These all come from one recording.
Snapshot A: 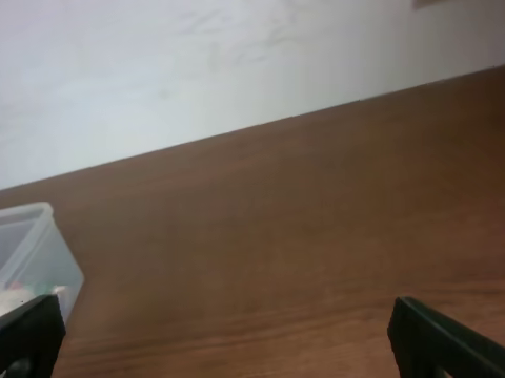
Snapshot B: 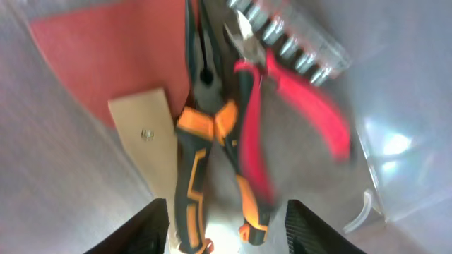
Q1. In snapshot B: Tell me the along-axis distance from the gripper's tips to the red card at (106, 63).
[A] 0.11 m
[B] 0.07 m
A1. B

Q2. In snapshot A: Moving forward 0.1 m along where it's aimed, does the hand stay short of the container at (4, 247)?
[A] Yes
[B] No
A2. A

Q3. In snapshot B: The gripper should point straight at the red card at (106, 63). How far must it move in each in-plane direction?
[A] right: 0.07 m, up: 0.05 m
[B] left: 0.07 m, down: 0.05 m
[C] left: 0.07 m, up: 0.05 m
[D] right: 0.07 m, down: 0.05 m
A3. C

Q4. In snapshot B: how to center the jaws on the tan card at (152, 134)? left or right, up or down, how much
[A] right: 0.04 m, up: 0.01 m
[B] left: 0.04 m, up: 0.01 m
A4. B

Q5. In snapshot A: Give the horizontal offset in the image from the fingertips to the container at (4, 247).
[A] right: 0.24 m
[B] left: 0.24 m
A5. B

